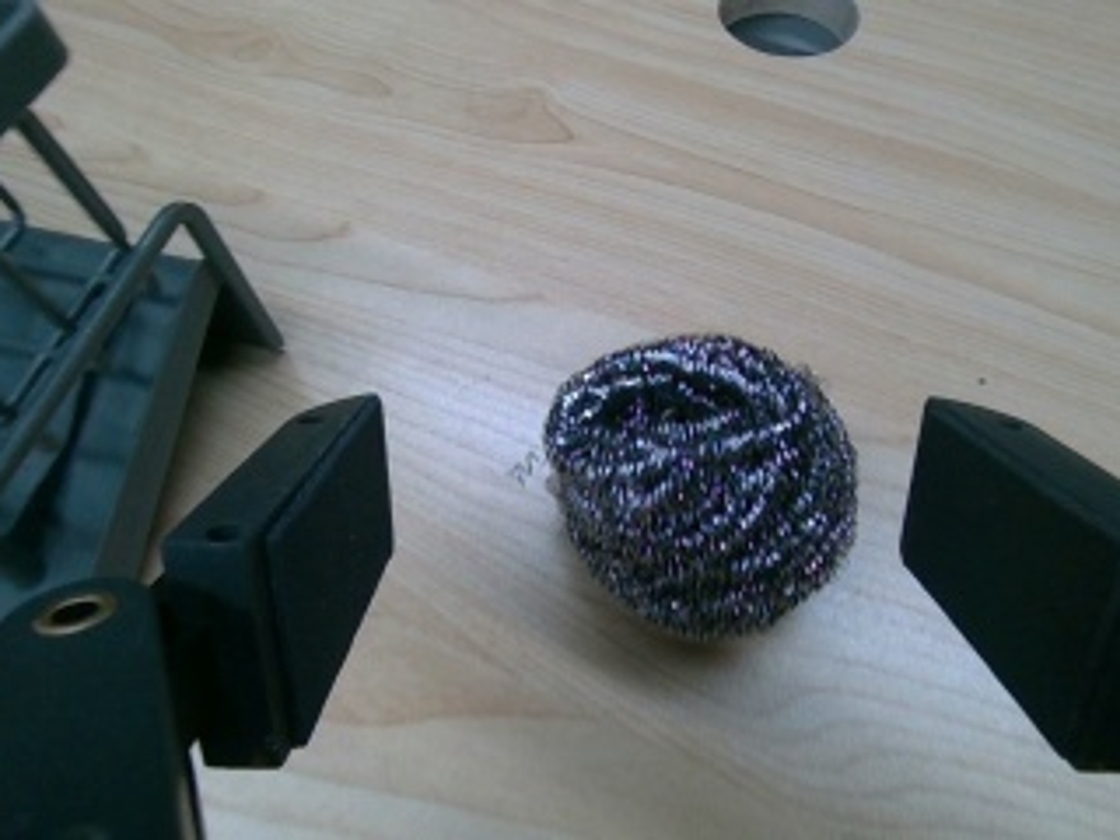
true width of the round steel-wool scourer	0.056 m.
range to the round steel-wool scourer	0.135 m.
